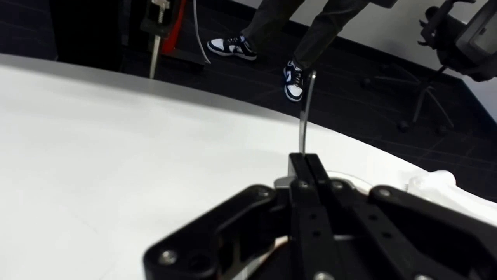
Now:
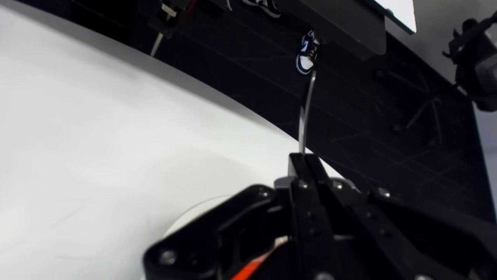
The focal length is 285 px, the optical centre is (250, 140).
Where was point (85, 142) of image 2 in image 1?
[98, 182]
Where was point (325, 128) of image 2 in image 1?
hidden
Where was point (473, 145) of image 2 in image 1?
[484, 120]
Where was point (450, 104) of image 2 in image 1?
[445, 89]
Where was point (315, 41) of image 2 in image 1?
[297, 68]
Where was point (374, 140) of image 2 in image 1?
[388, 143]
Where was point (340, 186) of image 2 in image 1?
on the gripper
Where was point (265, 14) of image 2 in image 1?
[241, 59]
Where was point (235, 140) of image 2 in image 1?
[267, 144]
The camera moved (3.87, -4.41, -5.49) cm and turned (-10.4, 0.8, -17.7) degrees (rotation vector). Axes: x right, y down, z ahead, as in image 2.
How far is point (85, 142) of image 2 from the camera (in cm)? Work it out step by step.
In image 1: (98, 182)
Lens distortion: small
Without the rotation = (98, 182) rotated by (10.4, -0.8, 17.7) degrees = (94, 82)
Disparity in y = 82 - 142 = -60 px
Pixels from centre = 82 - 140 = -58 px
Depth = (focal length * move down - pixels from centre * move ahead) / disparity = (285 * (-4.41) - (-58) * (-5.49)) / (-60) = (-1256.85 - 318.42) / (-60) = -1575.27 / (-60) = 26.3 cm
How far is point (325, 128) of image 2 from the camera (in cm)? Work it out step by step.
In image 1: hidden, so can't triangulate
Estimated depth: about 157.2 cm
